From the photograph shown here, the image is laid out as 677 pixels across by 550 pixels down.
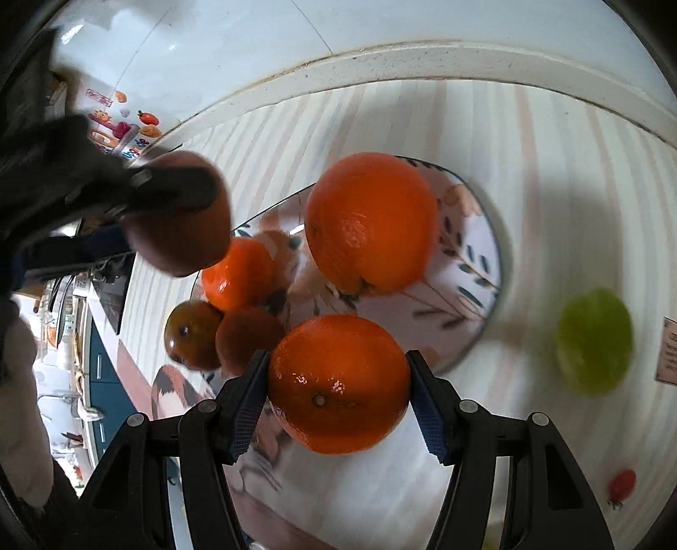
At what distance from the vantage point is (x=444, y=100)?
19.1 cm

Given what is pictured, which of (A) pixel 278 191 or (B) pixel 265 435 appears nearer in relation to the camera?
(B) pixel 265 435

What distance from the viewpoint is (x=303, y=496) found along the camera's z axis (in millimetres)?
178

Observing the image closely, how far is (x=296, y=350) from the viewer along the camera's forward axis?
97mm

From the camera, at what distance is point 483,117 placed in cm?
17.1

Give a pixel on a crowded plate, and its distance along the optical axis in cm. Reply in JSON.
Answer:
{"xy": [485, 262], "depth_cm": 13.5}

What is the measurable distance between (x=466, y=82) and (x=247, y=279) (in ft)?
0.94

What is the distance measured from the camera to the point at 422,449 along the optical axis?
0.15m

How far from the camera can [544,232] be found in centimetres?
13.8

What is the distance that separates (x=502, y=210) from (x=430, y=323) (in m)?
0.10

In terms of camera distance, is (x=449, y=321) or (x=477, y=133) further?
(x=477, y=133)

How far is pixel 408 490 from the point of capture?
14.4 centimetres

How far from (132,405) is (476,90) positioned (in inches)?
28.75

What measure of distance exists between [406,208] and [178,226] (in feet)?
0.33

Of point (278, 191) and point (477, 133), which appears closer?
point (477, 133)

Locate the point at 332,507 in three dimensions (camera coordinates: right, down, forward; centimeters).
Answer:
(-0.4, 18.6, 16.4)

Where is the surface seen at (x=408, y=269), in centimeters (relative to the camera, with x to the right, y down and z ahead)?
(3.4, -0.9, 12.2)

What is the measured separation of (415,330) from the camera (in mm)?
161
